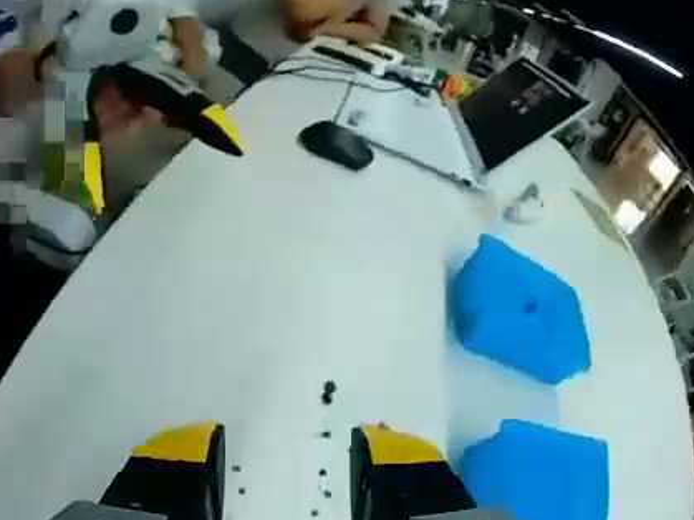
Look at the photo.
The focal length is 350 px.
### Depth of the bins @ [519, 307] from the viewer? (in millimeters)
around 379 millimeters

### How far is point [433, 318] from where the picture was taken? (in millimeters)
around 325 millimeters

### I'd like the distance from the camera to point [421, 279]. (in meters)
around 0.355 meters

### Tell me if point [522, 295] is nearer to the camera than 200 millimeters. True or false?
false

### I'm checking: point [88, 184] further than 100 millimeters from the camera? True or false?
true

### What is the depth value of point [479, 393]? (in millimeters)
around 289 millimeters

